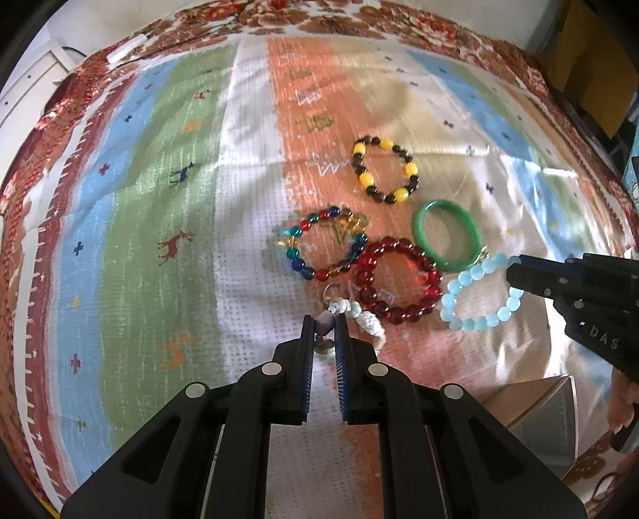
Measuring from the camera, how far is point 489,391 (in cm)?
15.2

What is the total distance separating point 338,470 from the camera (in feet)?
0.41

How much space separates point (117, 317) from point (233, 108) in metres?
0.26

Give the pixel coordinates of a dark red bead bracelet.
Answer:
(399, 280)

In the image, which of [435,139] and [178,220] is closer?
[178,220]

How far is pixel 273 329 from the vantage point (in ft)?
0.52

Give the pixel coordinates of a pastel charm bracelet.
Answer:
[366,319]

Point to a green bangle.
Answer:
[446, 234]

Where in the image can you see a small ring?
(332, 288)

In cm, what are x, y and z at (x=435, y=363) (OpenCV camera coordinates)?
(8.4, 7.5, 16.0)

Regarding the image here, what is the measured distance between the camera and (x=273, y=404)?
66mm

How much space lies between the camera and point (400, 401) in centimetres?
6.1

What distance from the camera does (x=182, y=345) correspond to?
143mm

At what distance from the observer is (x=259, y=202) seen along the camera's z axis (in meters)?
0.19

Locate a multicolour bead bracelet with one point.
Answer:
[324, 248]

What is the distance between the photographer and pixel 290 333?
0.517ft

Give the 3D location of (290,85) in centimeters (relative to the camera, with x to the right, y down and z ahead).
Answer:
(-4.6, -24.5, 27.1)

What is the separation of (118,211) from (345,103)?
0.951ft

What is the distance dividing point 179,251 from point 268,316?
0.09m

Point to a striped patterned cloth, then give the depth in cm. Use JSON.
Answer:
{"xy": [160, 224], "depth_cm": 17.6}

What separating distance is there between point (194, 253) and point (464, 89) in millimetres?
549

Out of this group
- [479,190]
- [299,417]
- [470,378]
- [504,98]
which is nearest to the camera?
[299,417]

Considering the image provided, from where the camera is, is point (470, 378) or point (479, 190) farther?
point (479, 190)
